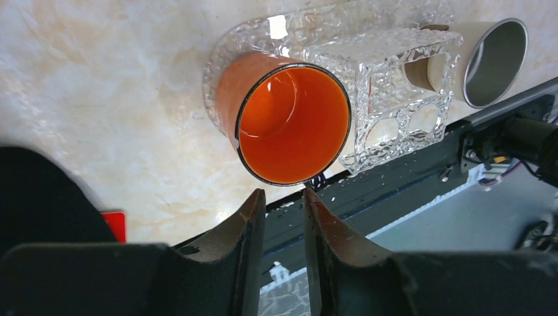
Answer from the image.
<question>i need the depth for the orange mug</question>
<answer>Judging by eye, the orange mug is 271 mm from the camera.</answer>
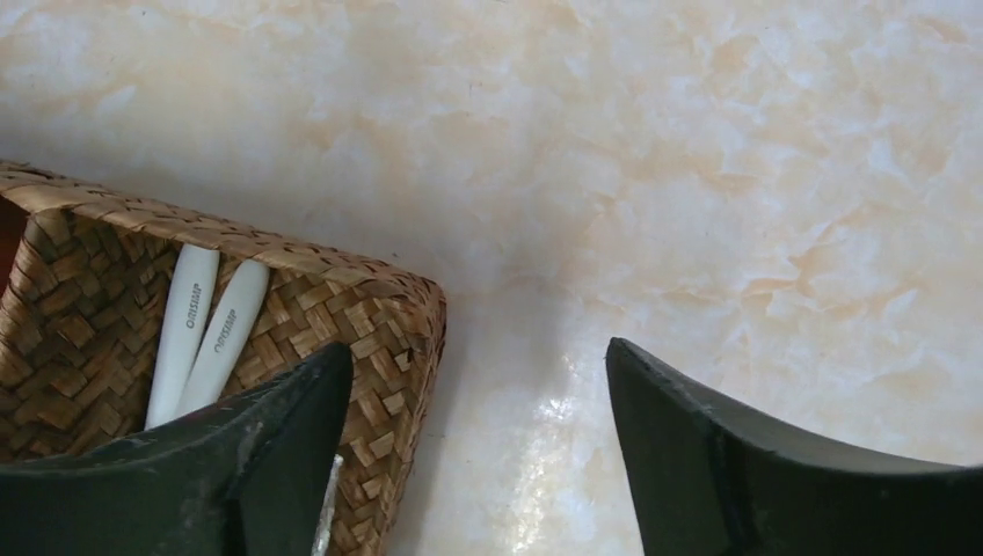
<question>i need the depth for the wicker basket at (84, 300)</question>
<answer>Judging by eye, the wicker basket is 166 mm from the camera.</answer>
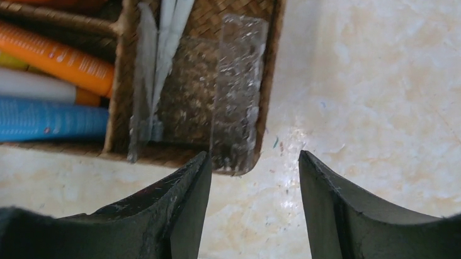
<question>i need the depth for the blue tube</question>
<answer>Judging by eye, the blue tube is 190 mm from the camera.</answer>
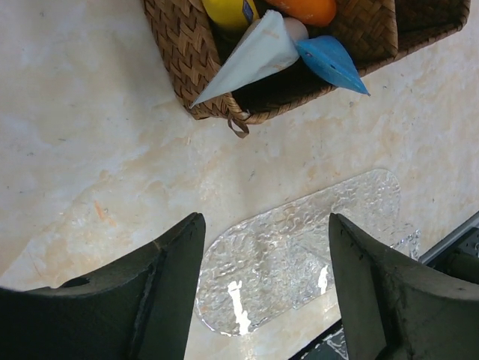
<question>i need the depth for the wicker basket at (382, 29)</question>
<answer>Judging by eye, the wicker basket is 248 mm from the camera.</answer>
